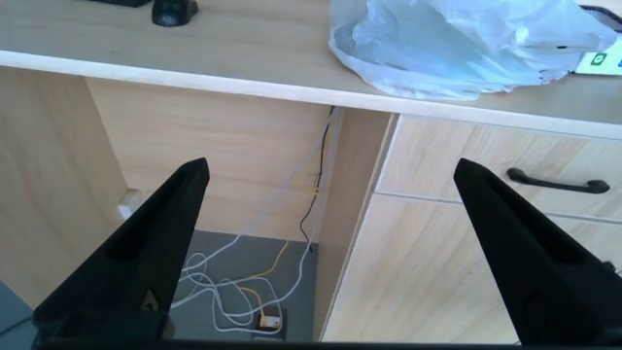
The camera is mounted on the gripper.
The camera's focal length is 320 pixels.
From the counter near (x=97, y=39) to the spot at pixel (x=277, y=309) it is 105.5 centimeters.
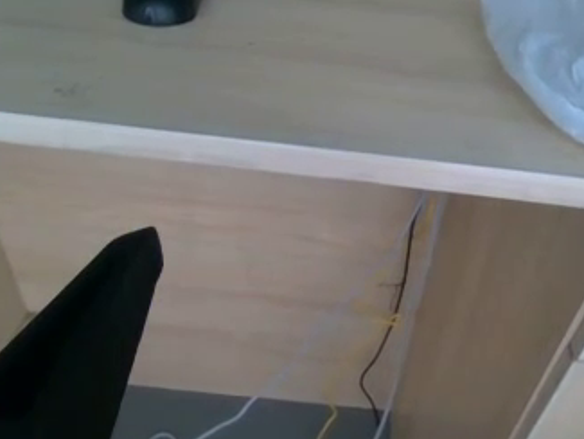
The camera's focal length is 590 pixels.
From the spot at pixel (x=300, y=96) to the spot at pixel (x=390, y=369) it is 96.0 centimeters.
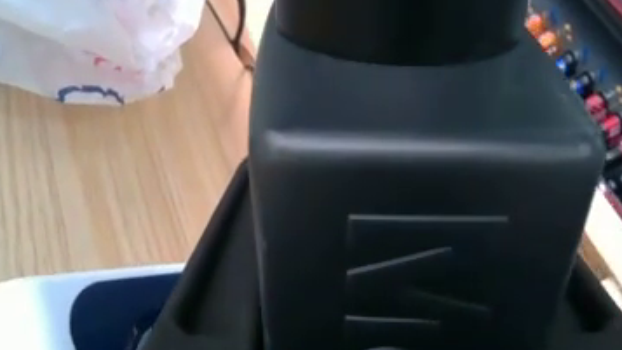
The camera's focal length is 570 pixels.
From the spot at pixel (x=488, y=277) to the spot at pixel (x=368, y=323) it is 1.5 centimeters.
